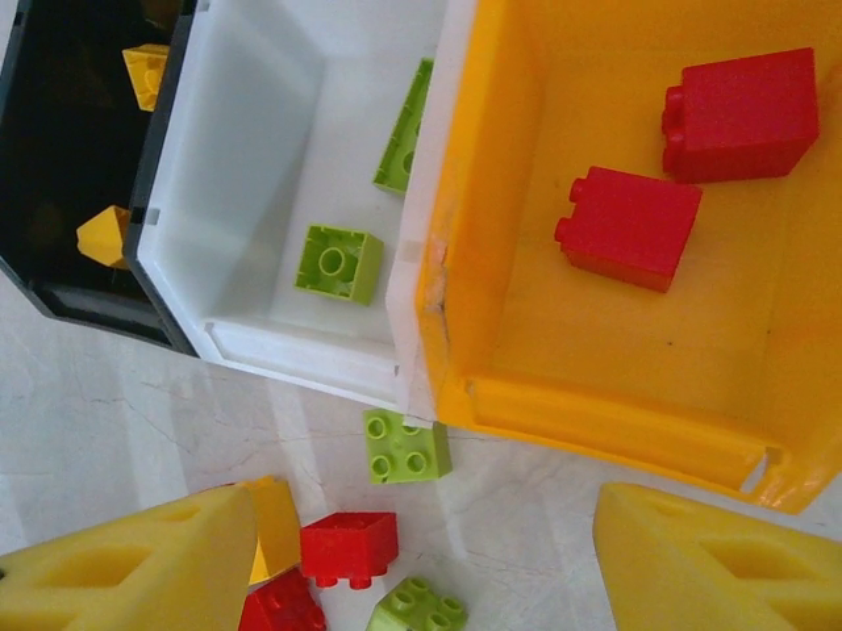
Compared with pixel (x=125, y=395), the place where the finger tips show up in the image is lower.
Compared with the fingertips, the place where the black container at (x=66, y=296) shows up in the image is higher.
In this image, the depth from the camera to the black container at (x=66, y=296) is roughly 27.1 cm.
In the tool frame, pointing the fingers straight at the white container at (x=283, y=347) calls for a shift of 5.7 cm left and 3.4 cm down.
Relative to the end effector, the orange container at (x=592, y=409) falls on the right.
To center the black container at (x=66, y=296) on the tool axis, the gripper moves 18.6 cm left and 3.7 cm down.
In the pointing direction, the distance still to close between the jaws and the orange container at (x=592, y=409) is 7.0 cm.
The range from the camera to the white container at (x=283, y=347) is 21.6 cm.
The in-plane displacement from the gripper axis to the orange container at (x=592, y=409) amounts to 5.6 cm right and 2.9 cm down.
